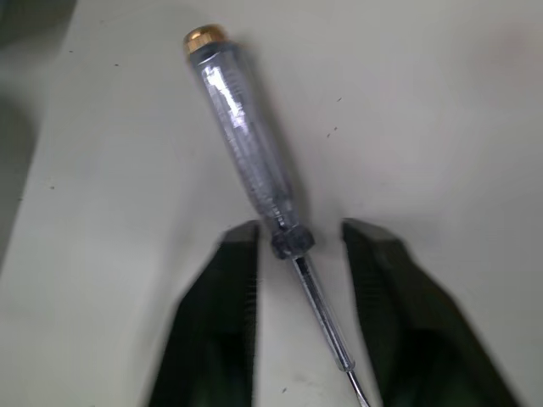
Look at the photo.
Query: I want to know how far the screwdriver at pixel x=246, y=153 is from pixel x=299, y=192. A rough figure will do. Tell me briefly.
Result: 0.02 meters
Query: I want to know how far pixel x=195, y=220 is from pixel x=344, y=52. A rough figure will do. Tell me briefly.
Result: 0.07 meters
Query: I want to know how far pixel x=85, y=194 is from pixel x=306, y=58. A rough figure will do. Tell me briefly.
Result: 0.08 meters
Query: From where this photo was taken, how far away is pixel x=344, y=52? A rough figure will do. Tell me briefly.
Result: 0.10 meters, roughly.
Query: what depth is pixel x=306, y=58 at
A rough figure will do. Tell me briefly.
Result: 0.10 meters, roughly.
